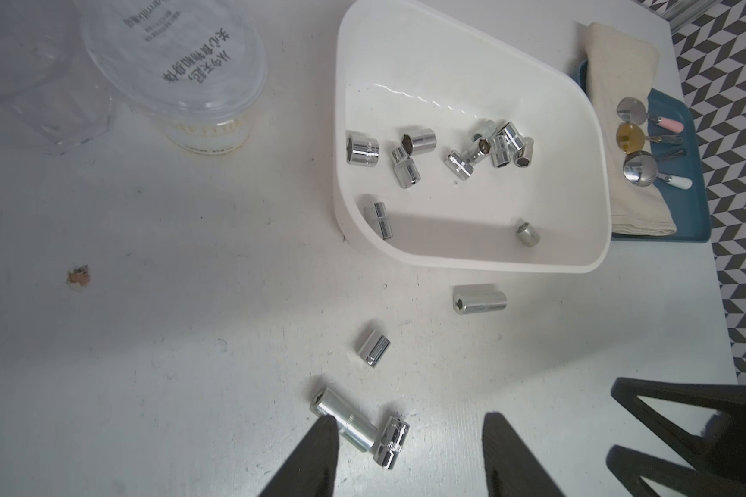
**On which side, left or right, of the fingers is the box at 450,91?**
right

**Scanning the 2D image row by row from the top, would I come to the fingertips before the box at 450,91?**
no

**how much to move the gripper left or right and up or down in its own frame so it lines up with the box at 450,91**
0.056 m to the right and 0.092 m up

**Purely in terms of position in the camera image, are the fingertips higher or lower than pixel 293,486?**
higher

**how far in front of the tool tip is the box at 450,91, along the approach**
around 0.242 m

